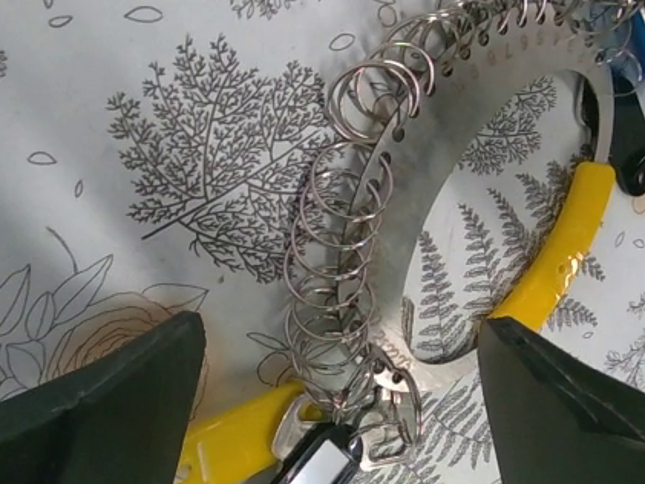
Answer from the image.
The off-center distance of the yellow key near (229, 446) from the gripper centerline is 1.1 in left.
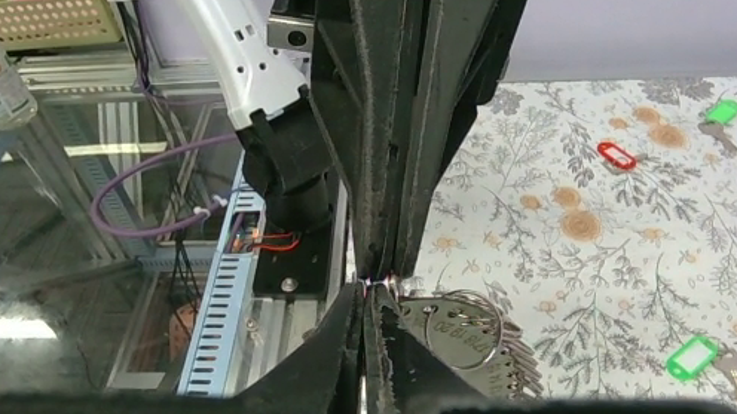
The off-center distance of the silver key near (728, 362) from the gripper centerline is 11.6 in right.
